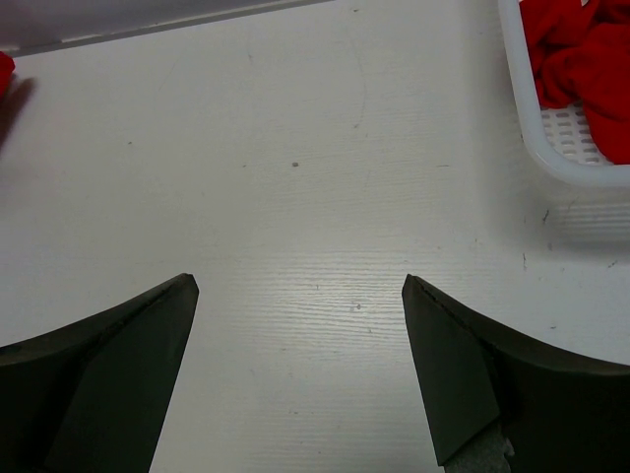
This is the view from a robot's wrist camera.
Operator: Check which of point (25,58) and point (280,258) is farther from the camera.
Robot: Point (25,58)
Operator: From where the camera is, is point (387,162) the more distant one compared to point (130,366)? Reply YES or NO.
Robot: YES
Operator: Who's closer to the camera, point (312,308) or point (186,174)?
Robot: Point (312,308)
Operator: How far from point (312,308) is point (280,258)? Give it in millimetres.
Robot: About 57 millimetres
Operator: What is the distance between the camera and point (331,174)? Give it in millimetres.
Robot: About 381 millimetres
